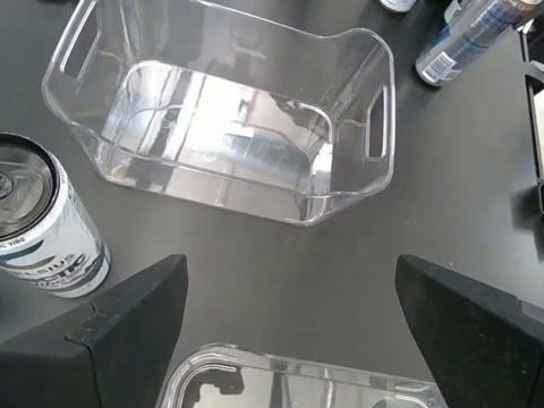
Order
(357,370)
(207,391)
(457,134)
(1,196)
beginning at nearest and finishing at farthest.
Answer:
(1,196)
(207,391)
(357,370)
(457,134)

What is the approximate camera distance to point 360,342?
336 millimetres

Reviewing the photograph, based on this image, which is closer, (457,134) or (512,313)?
(512,313)

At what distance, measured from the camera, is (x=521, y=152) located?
47.6cm

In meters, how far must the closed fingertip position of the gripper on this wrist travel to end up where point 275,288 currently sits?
0.232

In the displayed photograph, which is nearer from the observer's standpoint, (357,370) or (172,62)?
(357,370)

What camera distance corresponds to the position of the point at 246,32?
35.5 centimetres

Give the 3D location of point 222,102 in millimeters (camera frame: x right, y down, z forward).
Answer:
(-53, -109, 394)

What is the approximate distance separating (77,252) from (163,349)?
15.7 cm

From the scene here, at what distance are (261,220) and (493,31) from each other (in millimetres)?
313

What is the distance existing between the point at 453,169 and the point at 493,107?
133mm

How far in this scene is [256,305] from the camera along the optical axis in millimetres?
325

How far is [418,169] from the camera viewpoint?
42.6 centimetres

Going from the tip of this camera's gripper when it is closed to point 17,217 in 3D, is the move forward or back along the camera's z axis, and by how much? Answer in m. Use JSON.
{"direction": "forward", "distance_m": 0.052}

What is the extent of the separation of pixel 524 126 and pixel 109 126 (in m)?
0.516

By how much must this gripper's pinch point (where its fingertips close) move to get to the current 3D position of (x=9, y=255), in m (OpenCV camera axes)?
(-0.130, 0.004, 0.058)

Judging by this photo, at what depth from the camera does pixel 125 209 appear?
12.91 inches

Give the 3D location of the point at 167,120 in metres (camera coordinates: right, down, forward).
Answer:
(-0.106, -0.084, 0.370)

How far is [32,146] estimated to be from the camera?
17.3cm

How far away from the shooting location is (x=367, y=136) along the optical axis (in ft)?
1.070

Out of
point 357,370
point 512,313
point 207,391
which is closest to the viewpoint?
point 512,313

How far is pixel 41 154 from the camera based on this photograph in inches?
6.84

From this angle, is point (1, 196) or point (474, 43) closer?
point (1, 196)

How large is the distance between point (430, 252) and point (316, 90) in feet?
0.699

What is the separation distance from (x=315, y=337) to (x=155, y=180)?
0.199 m

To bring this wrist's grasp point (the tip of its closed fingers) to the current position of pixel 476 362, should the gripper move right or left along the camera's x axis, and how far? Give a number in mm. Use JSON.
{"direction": "right", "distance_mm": 33}

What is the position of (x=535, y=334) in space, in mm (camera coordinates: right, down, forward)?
(44, 22, 62)
